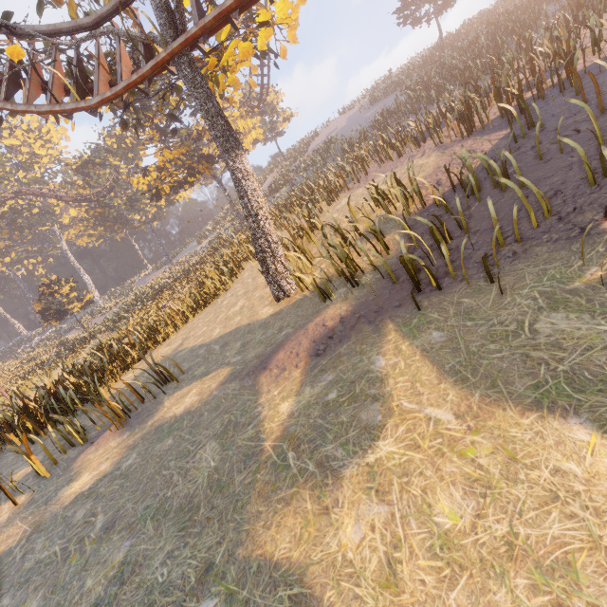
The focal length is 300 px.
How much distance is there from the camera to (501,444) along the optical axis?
8.73 feet

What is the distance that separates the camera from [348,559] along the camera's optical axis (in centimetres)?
242

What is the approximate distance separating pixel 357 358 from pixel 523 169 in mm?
5430

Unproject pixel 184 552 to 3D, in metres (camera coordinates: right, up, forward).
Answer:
(-1.26, -2.63, 3.20)

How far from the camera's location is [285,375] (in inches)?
218

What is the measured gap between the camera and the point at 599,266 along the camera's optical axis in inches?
147

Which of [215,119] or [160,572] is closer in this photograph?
[160,572]

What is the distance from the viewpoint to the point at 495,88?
30.0 feet

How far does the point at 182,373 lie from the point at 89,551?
15.7 ft

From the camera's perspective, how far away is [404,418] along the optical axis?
134 inches

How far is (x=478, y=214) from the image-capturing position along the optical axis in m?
6.07

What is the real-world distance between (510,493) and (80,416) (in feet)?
38.2

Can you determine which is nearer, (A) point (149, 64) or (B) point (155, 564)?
(B) point (155, 564)

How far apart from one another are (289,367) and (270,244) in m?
3.97

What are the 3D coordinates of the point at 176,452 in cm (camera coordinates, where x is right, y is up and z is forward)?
(-213, -251, 510)

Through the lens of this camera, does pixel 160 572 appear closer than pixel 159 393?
Yes

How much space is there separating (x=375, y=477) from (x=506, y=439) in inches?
48.5

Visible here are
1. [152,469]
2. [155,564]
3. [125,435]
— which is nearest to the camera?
[155,564]

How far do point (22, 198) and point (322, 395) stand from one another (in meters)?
57.2

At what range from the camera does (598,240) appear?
4.03 m

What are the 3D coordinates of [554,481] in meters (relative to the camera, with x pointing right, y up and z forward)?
(1.86, -1.32, 2.25)

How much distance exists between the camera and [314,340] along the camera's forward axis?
6.07 m

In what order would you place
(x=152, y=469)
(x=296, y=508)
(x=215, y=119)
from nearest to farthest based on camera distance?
1. (x=296, y=508)
2. (x=152, y=469)
3. (x=215, y=119)
